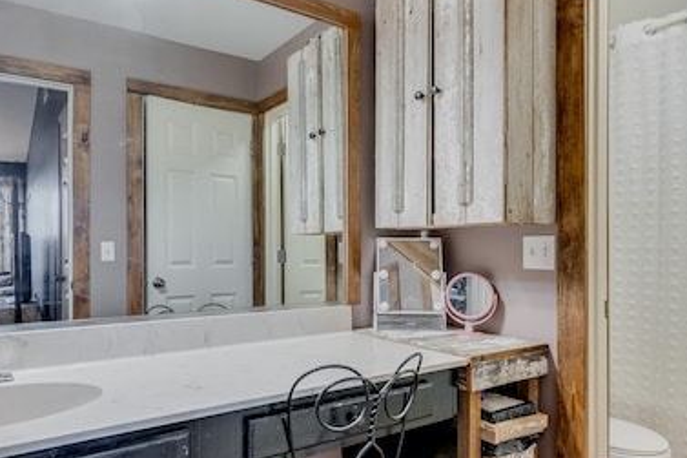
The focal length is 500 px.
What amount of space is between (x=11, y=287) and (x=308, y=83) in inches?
49.0

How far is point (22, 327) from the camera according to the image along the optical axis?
1332 millimetres

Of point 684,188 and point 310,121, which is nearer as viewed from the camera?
point 310,121

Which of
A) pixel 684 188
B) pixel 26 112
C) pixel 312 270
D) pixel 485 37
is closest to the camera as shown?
pixel 26 112

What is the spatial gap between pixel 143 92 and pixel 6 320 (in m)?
0.80

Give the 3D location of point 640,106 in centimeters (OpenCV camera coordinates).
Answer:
(137, -56, 250)

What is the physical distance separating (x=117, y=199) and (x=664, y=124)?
2.34 metres

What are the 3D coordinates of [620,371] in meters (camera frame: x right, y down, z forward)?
(1.33, 0.69, 2.52)

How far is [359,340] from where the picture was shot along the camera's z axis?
1800 millimetres

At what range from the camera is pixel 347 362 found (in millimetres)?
1460

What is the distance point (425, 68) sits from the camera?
1.84 m

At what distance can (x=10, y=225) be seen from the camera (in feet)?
4.35

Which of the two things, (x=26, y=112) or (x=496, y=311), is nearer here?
(x=26, y=112)

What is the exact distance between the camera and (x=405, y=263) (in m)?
2.06

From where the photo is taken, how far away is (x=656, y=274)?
2.41 metres

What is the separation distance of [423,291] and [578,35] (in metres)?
1.02

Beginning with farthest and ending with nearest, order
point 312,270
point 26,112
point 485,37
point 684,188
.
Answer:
point 684,188, point 312,270, point 485,37, point 26,112

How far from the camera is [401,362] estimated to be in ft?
4.75

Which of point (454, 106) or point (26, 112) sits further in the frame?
point (454, 106)

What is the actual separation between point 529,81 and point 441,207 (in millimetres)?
475

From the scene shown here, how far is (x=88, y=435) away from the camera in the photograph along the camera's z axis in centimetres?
87

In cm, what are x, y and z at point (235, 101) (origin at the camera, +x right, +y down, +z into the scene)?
(-39, -46, 181)

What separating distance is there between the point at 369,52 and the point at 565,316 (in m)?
1.25
